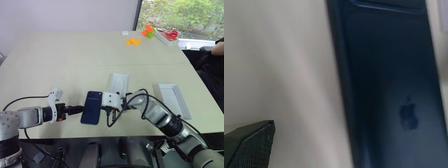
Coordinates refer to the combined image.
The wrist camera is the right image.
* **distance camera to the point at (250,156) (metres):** 0.075
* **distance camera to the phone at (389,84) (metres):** 0.138
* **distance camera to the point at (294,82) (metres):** 0.114
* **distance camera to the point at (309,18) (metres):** 0.123
